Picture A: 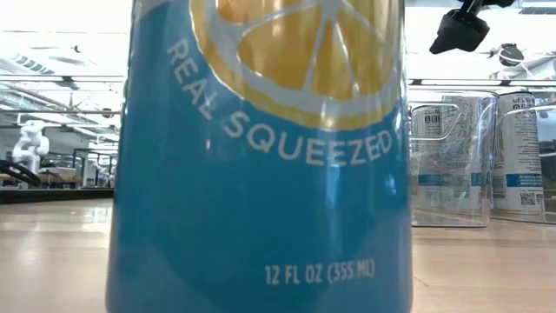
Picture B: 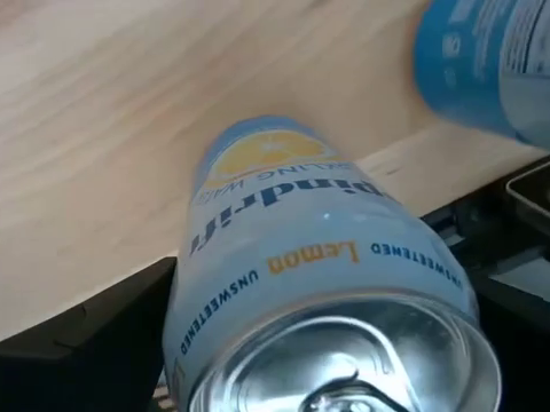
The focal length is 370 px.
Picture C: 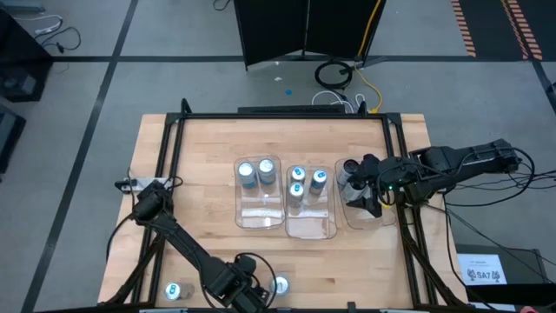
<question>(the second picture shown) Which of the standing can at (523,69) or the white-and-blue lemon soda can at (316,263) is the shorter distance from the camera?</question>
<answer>the white-and-blue lemon soda can</answer>
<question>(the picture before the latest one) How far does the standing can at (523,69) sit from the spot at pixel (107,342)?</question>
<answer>0.124 m</answer>
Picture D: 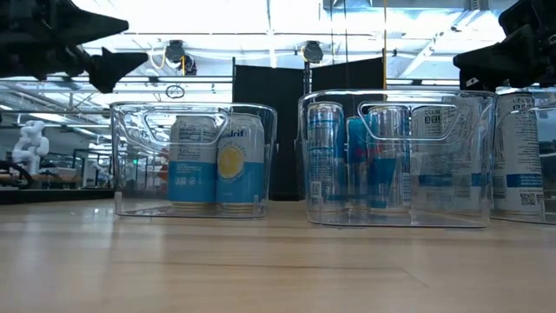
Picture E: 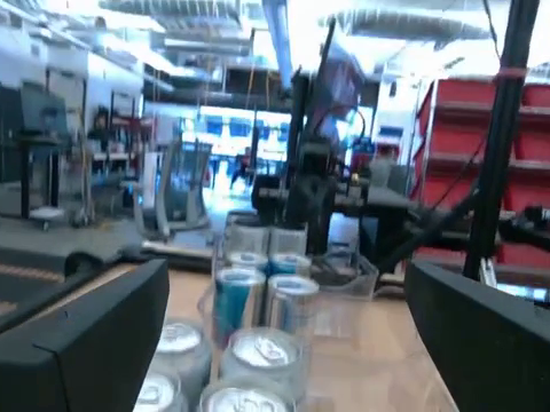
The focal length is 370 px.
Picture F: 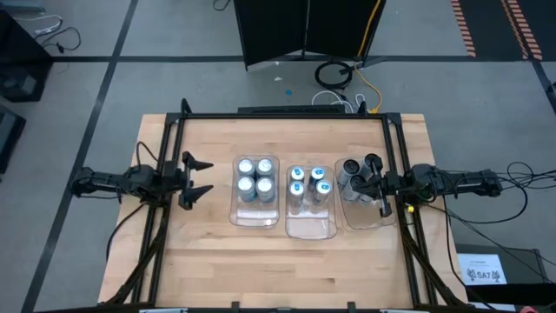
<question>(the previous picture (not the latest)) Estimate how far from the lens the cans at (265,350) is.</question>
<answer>0.269 m</answer>
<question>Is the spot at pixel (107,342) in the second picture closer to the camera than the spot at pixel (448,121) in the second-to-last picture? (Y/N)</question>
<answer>Y</answer>
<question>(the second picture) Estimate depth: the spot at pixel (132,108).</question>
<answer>0.154 m</answer>
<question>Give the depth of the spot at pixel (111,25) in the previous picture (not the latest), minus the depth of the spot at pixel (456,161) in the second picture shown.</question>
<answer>4.560 m</answer>
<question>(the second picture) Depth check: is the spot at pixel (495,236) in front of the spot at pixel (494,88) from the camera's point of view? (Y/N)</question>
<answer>N</answer>
